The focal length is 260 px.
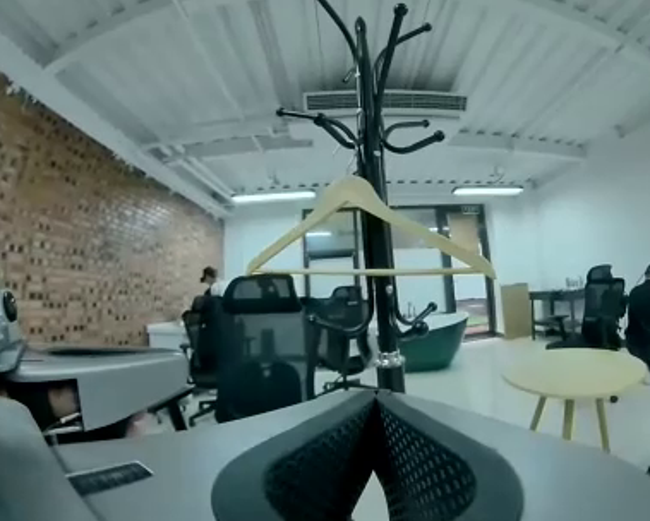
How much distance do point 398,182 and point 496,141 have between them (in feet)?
9.73

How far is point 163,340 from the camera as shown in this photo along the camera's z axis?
4081mm

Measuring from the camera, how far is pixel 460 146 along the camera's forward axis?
13.789ft

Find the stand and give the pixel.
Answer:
(378,161)

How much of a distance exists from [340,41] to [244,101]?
68.64 inches

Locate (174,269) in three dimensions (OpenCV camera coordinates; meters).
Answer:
(-3.094, 0.201, 5.112)

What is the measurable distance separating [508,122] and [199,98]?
5198 millimetres

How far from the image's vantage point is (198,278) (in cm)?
604.7

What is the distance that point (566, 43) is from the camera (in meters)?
1.75

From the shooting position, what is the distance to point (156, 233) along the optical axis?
4.60 meters

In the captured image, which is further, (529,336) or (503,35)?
(529,336)

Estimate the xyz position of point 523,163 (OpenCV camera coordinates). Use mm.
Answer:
(4870, -2446, 5057)

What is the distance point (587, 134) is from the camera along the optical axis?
3423 mm

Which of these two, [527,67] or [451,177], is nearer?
[527,67]

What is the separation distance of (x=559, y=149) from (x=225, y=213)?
8621 mm

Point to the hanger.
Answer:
[350,189]

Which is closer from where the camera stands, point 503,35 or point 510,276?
point 503,35

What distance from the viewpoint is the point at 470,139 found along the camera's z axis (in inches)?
164.98

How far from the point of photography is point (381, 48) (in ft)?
8.31
